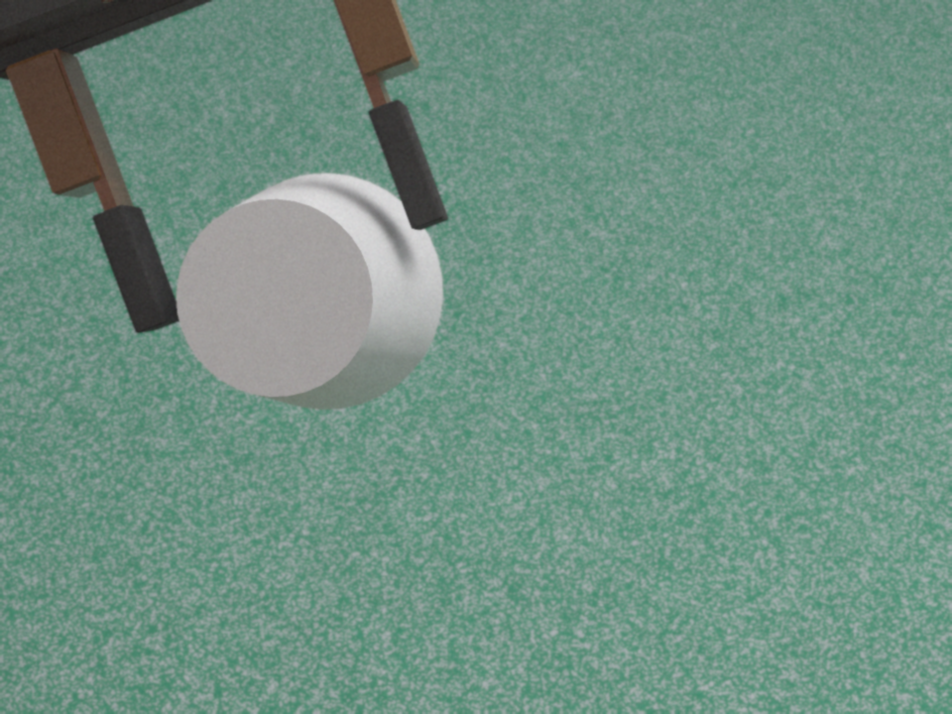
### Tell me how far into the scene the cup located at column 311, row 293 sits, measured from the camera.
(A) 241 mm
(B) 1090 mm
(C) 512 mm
(C) 512 mm

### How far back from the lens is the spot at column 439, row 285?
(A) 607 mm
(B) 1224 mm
(A) 607 mm

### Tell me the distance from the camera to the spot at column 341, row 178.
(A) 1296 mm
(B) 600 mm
(B) 600 mm

